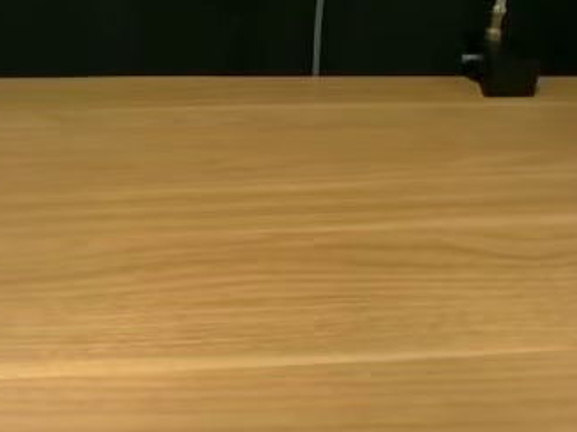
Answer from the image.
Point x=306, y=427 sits 28 centimetres from the camera.
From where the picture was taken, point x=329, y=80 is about 61 centimetres away.
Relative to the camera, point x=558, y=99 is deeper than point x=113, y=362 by 29 centimetres.
